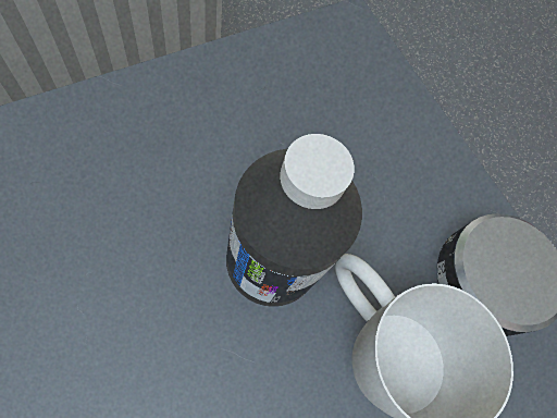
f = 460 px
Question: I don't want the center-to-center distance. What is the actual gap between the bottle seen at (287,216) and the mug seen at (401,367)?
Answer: 0.005 meters

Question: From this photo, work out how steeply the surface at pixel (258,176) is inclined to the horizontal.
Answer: 56°

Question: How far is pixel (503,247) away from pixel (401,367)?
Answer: 0.110 meters

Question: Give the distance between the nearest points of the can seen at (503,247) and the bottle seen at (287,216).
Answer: 0.090 meters

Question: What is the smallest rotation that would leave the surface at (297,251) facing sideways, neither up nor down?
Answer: 35°

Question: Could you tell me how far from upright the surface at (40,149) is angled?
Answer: 90°

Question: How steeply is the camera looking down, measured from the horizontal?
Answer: 67°

